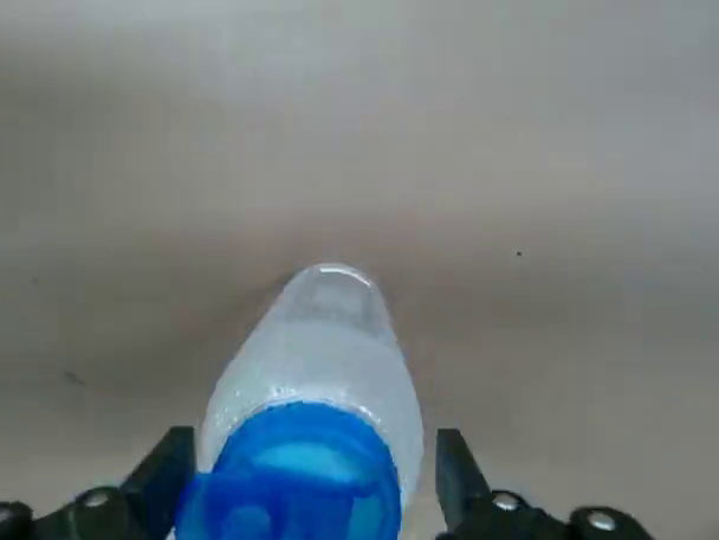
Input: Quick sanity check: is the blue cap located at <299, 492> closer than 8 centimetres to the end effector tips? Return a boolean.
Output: true
